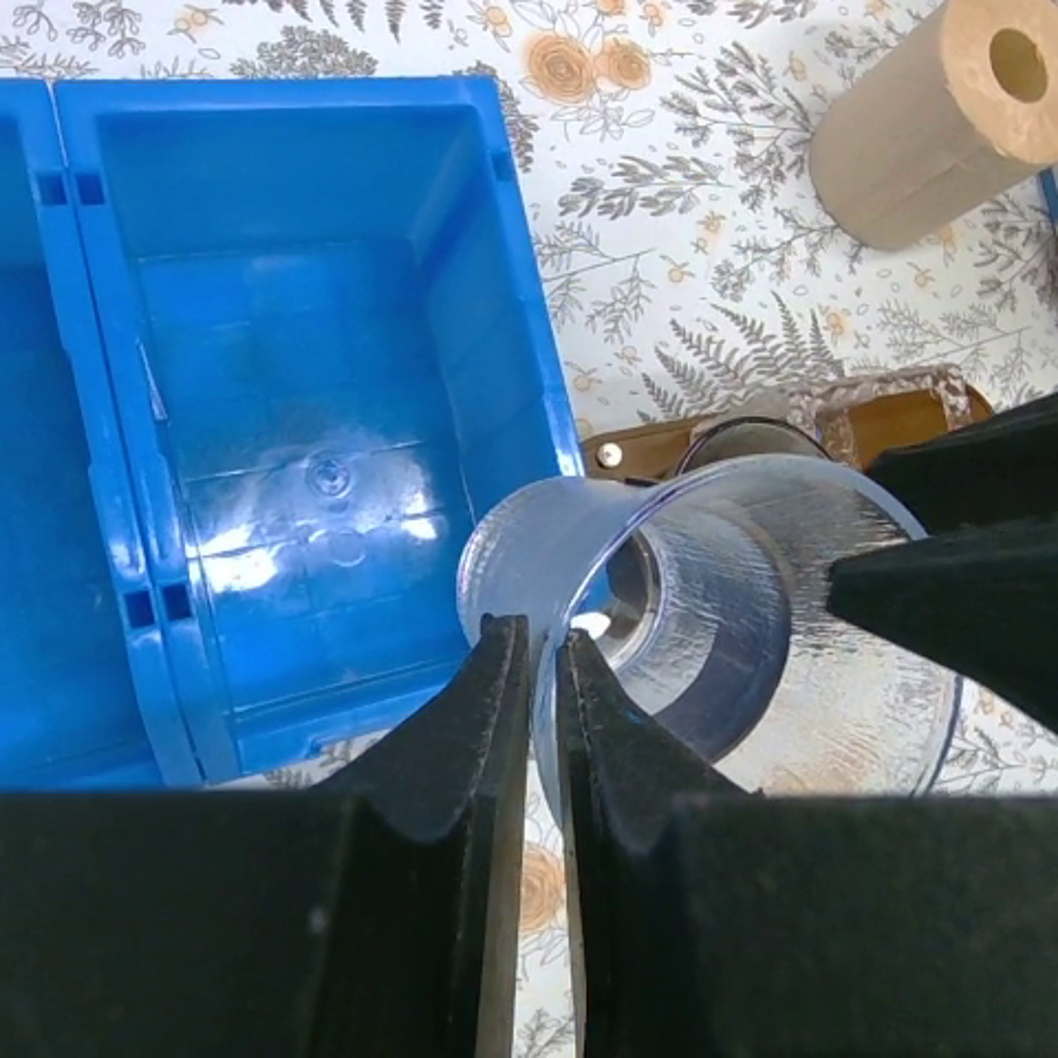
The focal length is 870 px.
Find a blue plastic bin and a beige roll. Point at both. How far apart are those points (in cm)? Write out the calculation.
Blue plastic bin: pixel (320, 298), depth ≈ 40.4 cm
Beige roll: pixel (981, 98), depth ≈ 42.8 cm
Difference across the image ≈ 34.1 cm
Depth difference = 42.8 - 40.4 = 2.4 cm
Distance = sqrt(difference across the image^2 + depth difference^2) = sqrt(34.1^2 + 2.4^2) = 34.2 cm
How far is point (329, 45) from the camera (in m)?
0.423
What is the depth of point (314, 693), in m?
0.383
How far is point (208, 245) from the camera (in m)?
0.377
